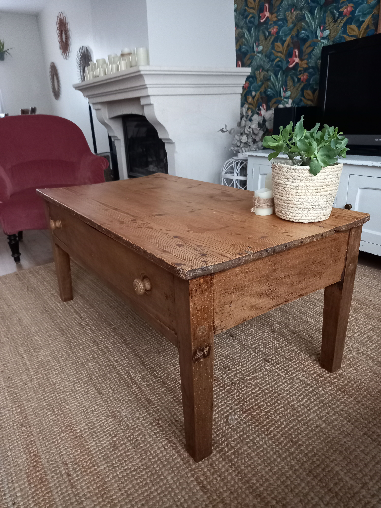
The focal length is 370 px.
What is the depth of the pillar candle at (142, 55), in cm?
263.7
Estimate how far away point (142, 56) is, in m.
2.59
